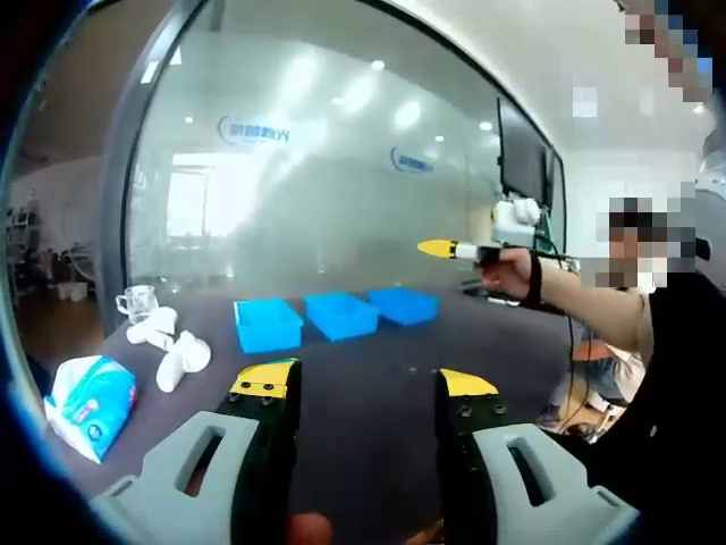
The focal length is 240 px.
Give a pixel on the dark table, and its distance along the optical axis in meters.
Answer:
(374,386), 0.304 meters

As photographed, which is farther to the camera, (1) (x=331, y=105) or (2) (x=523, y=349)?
(1) (x=331, y=105)

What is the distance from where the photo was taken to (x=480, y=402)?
71mm

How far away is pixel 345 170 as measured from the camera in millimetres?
790

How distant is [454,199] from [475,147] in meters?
0.422

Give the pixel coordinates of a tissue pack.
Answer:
(91, 404)

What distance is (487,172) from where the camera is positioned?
4.216ft

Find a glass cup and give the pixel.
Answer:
[136, 302]

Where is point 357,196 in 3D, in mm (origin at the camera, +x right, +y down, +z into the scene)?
(-45, -236, 832)

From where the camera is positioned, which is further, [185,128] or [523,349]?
[185,128]

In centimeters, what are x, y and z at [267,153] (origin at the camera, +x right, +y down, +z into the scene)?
(-31.6, -33.6, 63.5)

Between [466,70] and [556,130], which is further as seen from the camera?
[556,130]

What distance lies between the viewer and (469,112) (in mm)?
1149

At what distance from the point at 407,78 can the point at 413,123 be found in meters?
0.250

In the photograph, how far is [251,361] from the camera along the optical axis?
1.090 feet

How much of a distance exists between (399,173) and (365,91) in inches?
14.70

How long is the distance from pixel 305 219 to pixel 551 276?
2.221 ft

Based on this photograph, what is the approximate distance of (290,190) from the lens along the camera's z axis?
0.697m

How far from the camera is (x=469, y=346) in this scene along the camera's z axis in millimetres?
429

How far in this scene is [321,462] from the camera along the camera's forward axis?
16.3 cm
